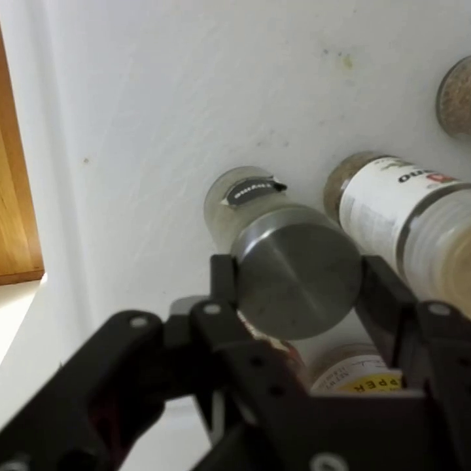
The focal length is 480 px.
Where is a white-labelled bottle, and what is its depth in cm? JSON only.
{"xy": [428, 226], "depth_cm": 16.6}
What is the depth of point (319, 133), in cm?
24.2
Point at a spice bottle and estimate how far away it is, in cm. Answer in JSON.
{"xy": [285, 256], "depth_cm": 15.6}
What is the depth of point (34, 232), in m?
1.226
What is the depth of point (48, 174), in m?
0.236
